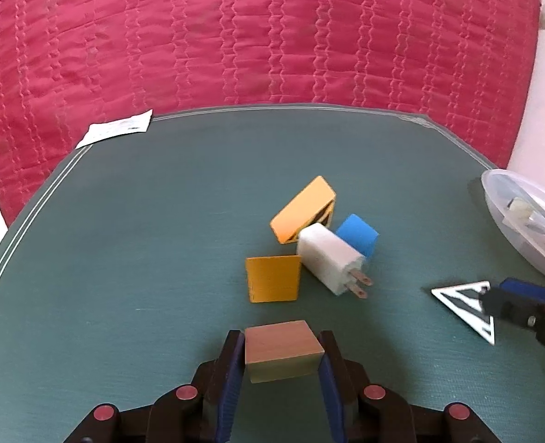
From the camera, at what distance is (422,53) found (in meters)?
0.556

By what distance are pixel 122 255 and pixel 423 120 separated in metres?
0.658

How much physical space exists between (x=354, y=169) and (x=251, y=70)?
37.0 cm

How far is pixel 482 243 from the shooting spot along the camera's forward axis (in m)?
0.232

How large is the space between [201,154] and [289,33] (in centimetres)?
37.2

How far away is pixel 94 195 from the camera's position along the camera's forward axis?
0.293 m

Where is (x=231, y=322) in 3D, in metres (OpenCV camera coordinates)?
(-0.026, 0.061, 0.167)

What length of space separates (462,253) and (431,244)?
0.033m

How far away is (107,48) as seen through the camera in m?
0.452

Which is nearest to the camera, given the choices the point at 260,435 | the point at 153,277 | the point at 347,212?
the point at 260,435

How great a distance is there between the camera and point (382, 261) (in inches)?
8.29

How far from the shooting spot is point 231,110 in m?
0.524

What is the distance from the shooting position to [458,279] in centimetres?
19.4

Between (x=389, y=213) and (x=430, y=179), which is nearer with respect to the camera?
(x=389, y=213)

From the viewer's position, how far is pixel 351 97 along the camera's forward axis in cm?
61.3

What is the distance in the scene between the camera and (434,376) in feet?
0.436

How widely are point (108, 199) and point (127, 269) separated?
4.96 inches

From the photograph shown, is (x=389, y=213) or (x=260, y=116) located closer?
(x=389, y=213)

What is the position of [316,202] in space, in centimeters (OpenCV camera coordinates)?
(3.4, -1.5, 21.7)

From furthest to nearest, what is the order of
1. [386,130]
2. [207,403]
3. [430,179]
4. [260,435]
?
[386,130]
[430,179]
[260,435]
[207,403]

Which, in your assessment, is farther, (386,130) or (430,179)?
(386,130)

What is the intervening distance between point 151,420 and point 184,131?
446 millimetres

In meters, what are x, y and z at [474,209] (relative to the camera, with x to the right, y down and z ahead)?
(0.239, -0.023, 0.280)
